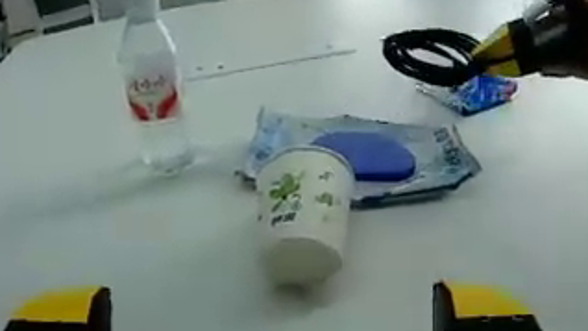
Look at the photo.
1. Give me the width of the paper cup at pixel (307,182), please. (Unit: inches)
I'd put it at 2.3 in.
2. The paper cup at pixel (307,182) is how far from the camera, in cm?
That's 25.5 cm.
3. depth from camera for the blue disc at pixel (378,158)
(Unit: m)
About 0.357 m.
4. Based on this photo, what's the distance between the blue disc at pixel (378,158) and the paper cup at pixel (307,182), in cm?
About 12.8 cm, straight-line.
